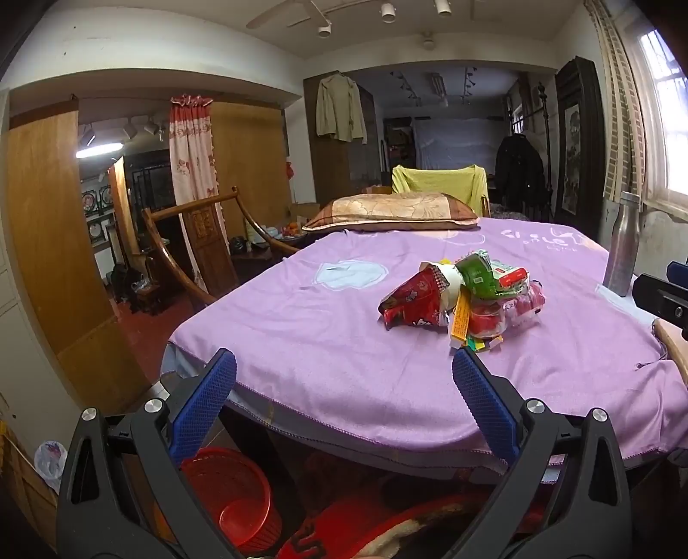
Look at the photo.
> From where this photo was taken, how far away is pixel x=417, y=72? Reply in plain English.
I'd estimate 2.80 m.
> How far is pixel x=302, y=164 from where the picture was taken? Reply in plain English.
It's 2.70 m away.
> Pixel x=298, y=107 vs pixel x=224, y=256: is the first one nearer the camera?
no
